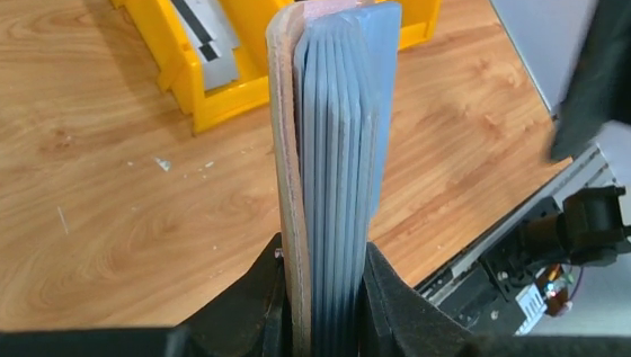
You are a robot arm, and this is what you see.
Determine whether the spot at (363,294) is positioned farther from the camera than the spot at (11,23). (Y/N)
N
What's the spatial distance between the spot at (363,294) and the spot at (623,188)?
0.537 metres
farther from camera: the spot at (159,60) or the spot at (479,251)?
The spot at (479,251)
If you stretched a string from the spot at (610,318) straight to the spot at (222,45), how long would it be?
0.681 metres
